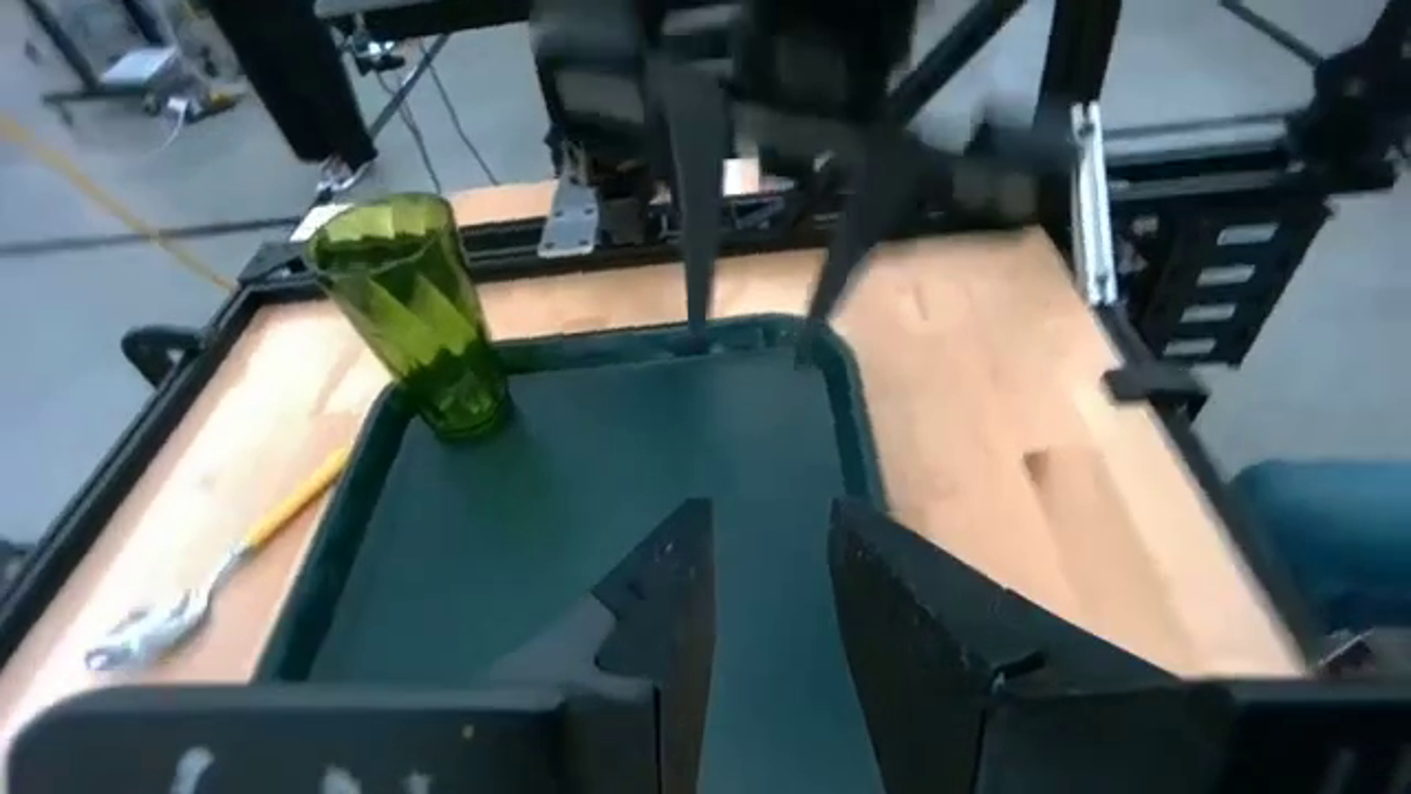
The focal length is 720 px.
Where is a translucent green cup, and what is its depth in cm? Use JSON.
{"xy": [384, 252], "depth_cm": 45.3}
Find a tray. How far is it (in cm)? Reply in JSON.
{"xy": [477, 530], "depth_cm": 46.2}
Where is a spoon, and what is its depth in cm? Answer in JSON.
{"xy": [159, 625], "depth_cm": 44.0}
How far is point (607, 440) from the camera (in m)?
0.503
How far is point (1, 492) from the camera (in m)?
1.799
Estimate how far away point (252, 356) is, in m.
0.626
